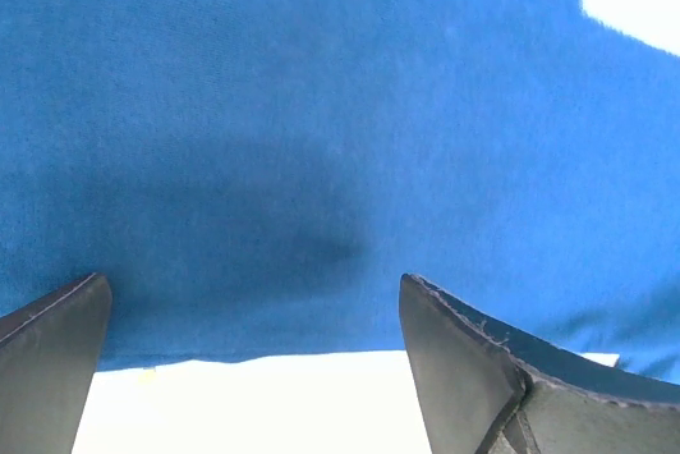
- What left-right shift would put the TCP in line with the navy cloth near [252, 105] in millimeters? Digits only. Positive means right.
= 1
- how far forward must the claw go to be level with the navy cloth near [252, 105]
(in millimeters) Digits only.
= 31
